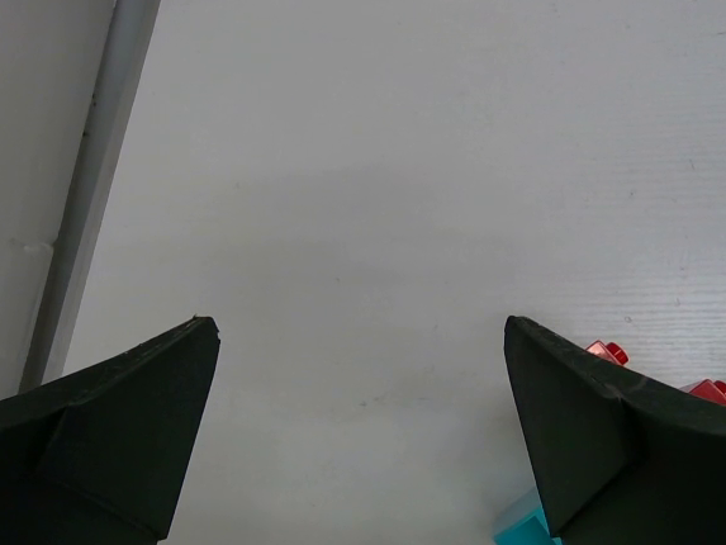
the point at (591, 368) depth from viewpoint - 9.7 centimeters
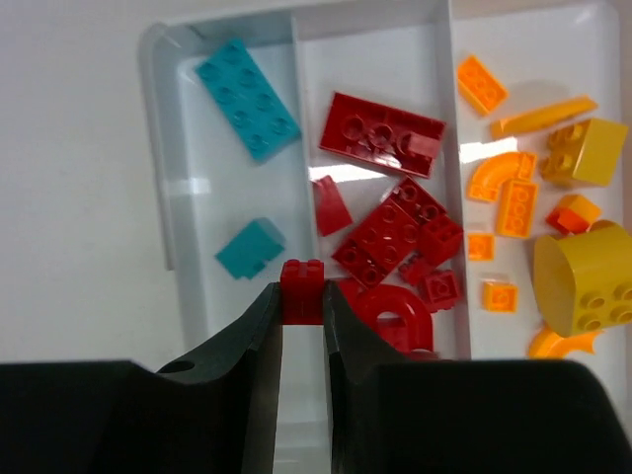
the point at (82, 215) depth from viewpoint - 26.2 centimeters
